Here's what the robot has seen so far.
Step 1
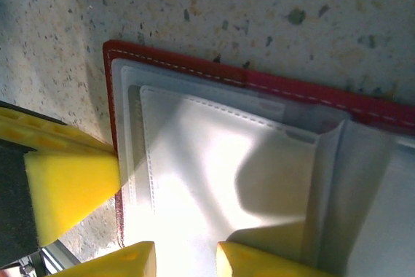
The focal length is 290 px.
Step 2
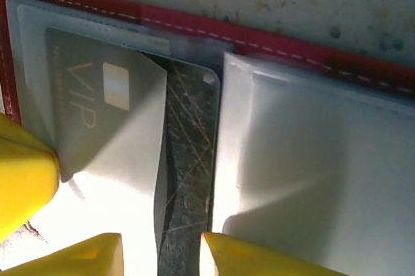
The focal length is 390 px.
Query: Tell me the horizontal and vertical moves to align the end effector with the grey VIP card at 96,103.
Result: left: 1.7 cm / up: 2.7 cm
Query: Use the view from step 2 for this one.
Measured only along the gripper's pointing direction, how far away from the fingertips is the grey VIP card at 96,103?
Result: 2.6 cm
